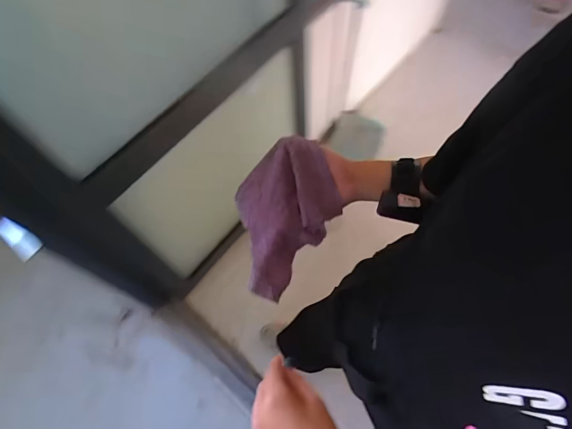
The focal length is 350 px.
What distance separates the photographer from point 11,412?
1.244 meters

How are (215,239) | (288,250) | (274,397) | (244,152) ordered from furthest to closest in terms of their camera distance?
(215,239)
(244,152)
(288,250)
(274,397)

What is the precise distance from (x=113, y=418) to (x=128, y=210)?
79.6 cm

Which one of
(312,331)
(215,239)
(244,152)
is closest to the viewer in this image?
(312,331)

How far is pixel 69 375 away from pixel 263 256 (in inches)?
50.88

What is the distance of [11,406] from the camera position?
1248mm

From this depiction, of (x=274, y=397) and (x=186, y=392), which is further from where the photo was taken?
(x=186, y=392)

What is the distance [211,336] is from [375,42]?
1.353m

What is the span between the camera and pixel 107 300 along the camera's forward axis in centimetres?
136.9

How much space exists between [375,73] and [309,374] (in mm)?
1338

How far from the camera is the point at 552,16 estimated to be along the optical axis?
5.971ft

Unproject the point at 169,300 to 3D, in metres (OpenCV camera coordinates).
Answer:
(-0.441, 0.324, 1.335)

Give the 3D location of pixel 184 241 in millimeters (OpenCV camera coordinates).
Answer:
(-380, 101, 1327)

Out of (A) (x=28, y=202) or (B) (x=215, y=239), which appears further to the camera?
(B) (x=215, y=239)

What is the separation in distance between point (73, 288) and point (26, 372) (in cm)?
33.6

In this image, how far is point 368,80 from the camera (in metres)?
1.665

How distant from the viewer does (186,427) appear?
4.318 feet

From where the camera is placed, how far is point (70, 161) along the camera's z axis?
0.700 metres

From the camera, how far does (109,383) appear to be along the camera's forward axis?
134.4 cm

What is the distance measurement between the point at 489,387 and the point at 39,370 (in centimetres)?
158.1

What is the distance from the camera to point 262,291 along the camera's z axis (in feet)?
1.563

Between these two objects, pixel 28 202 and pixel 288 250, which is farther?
pixel 28 202

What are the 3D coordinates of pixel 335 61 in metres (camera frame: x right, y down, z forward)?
(0.194, -0.600, 1.381)
